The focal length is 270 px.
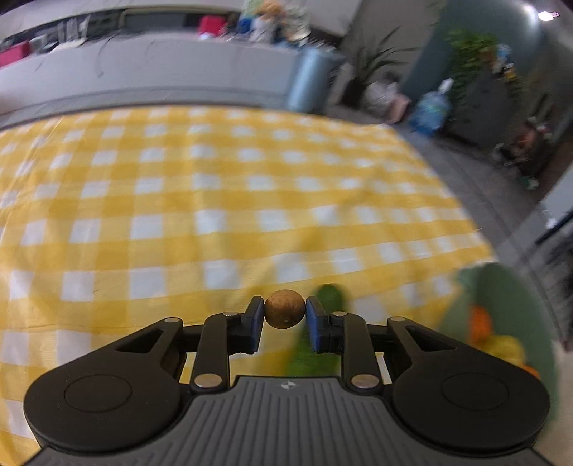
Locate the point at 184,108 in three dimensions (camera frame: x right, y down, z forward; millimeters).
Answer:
(-161, -202, 358)

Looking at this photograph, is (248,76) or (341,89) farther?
(341,89)

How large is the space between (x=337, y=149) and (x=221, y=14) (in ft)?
5.05

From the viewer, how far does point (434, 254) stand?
313 mm

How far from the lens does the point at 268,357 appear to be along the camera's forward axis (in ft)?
0.58

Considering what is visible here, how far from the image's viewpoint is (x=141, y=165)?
0.847ft

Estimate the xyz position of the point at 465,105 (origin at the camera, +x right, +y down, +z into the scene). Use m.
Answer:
(1.738, -1.314, 1.959)

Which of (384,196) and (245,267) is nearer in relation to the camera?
(245,267)

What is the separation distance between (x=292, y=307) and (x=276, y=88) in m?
1.63

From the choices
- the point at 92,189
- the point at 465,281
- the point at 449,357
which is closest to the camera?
the point at 449,357

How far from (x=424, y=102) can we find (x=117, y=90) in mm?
2309

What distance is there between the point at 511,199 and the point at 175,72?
330.2 centimetres

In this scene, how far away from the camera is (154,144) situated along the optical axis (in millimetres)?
285

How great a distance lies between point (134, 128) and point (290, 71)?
1.40 meters

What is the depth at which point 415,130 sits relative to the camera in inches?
81.13

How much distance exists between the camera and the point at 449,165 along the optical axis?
183.8 centimetres

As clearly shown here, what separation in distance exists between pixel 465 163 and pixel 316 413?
278.4 centimetres

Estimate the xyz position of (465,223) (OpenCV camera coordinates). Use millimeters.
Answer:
(318, -27, 403)

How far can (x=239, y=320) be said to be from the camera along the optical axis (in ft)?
0.36

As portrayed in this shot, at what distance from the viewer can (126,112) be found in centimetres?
31.4

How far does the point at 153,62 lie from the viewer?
106.8 cm

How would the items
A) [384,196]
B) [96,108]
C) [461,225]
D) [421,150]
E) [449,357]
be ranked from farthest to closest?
1. [421,150]
2. [96,108]
3. [461,225]
4. [384,196]
5. [449,357]

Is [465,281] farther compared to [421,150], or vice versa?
[421,150]
